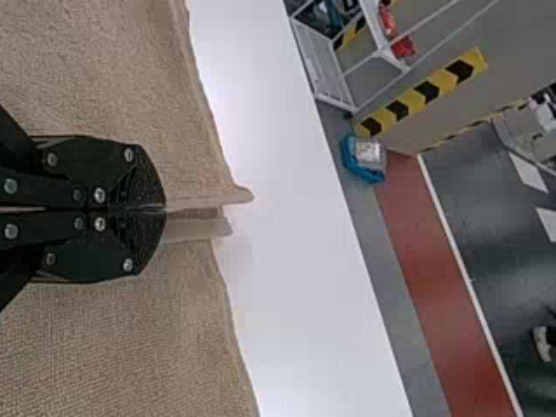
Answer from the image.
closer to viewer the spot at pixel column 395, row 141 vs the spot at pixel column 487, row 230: spot at pixel column 395, row 141
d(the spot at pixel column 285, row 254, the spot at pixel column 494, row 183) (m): 4.8
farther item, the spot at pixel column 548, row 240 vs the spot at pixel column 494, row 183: spot at pixel column 548, row 240
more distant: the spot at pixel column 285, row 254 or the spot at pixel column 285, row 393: spot at pixel column 285, row 254
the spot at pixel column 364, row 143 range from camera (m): 2.1
